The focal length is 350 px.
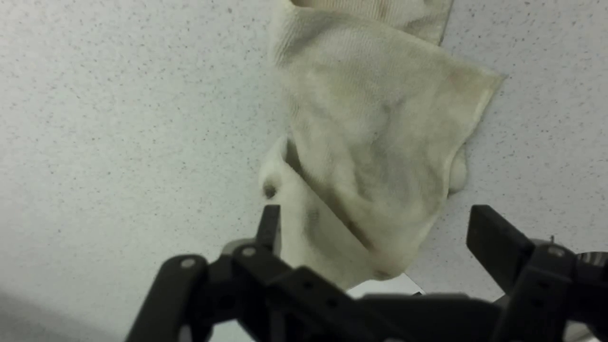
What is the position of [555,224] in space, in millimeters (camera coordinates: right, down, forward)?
(210, 44, 294)

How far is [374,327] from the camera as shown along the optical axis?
0.074 m

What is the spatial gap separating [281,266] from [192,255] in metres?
0.030

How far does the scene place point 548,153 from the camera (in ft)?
0.848

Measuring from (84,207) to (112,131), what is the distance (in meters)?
0.101

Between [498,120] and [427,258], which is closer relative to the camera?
[498,120]

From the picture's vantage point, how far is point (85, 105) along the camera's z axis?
275 millimetres

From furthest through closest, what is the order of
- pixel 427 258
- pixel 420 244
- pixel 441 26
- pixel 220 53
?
pixel 427 258 → pixel 420 244 → pixel 220 53 → pixel 441 26

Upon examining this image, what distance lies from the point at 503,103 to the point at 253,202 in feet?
0.696

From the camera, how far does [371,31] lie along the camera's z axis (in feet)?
0.742

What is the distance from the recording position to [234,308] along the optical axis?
0.116 metres

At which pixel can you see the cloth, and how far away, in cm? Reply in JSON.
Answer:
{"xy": [380, 109], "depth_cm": 25.3}

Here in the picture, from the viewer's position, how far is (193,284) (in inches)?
3.88

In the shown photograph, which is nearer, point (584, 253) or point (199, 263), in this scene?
point (199, 263)

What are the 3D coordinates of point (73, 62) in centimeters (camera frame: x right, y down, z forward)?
(-17.0, -8.1, 25.6)

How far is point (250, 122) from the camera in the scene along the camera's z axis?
10.66 inches

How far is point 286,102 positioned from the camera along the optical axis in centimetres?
25.6

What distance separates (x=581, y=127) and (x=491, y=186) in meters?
0.071
